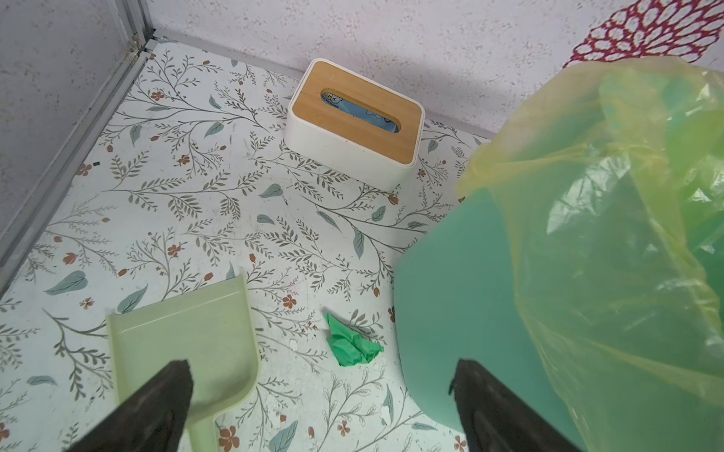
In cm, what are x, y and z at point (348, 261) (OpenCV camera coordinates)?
(-2.1, 4.1, 36.0)

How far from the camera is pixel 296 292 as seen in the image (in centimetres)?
32.2

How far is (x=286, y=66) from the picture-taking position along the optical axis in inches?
18.87

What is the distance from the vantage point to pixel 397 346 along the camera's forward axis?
342 mm

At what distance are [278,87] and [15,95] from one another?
1.012 ft

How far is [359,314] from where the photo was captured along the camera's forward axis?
1.112 feet

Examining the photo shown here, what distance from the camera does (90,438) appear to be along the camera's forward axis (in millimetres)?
57

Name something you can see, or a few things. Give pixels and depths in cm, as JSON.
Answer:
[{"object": "dustpan", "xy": [187, 336], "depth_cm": 26.7}, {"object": "bin", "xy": [468, 313], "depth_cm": 22.6}, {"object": "green scrap", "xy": [351, 344], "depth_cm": 31.3}]

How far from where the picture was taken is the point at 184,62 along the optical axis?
389 millimetres

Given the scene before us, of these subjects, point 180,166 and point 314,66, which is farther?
point 314,66

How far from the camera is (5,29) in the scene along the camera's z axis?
0.754ft

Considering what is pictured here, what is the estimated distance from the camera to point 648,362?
11.6 centimetres

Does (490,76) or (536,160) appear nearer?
(536,160)

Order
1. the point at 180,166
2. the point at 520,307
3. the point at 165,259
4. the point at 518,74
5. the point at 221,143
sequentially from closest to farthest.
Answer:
the point at 520,307 < the point at 165,259 < the point at 180,166 < the point at 221,143 < the point at 518,74

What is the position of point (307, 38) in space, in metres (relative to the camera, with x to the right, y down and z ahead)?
(-0.092, -0.286, 0.442)

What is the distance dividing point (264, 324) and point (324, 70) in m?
0.326

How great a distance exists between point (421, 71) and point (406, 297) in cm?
36.7

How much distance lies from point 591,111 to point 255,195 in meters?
0.318
